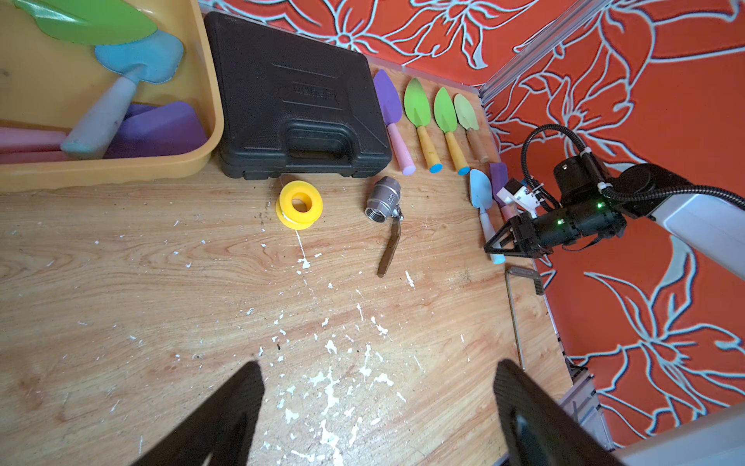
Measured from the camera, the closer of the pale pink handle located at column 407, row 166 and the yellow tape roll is the yellow tape roll.
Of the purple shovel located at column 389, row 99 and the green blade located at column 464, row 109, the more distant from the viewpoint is the green blade.
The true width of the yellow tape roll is 0.057 metres.
